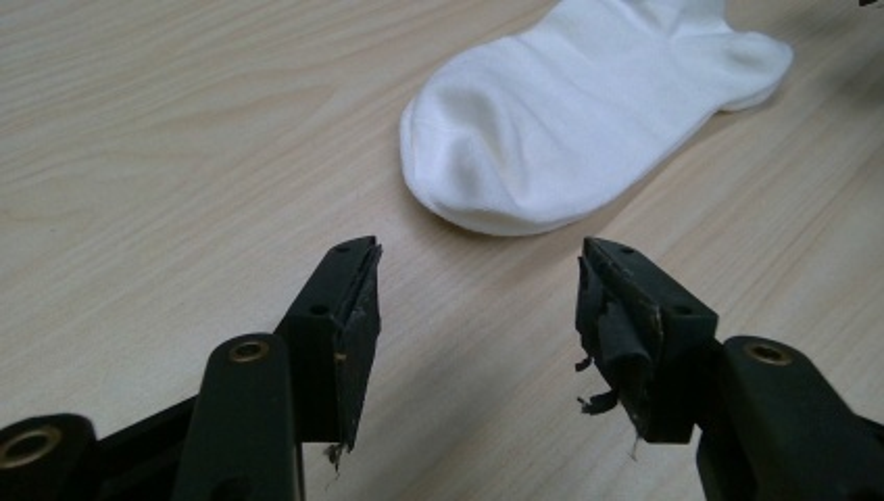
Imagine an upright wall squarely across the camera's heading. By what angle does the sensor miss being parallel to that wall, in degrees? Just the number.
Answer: 60
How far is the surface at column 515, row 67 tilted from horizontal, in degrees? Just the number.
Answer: 10
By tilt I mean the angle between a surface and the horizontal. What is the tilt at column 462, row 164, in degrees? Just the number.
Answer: 36
